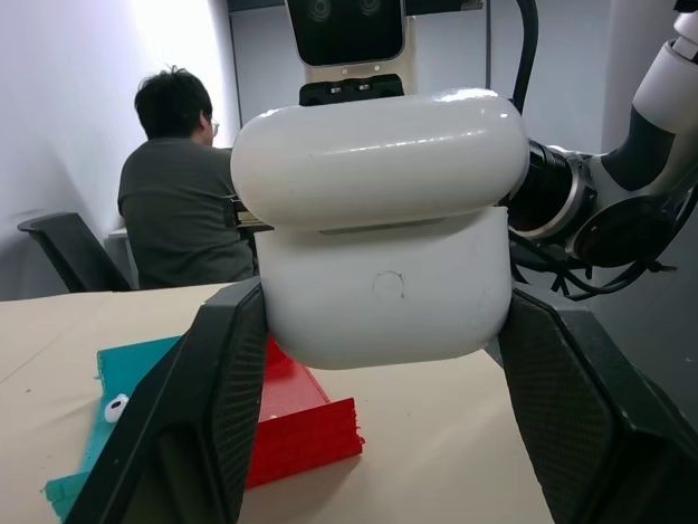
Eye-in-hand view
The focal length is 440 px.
### What is the distance between the point at (222, 384) and the glossy rounded white case located at (384, 256), measured point to point in metres?
0.038 metres

### Estimate the camera's range to the glossy rounded white case located at (384, 256). (in metres)
0.085 metres

### Along the viewing direction, how far away is the point at (222, 384) in metres?
0.065 metres

### How far apart are the point at (574, 169) and the point at (639, 125) in real space, point to point in metres?
0.052 metres

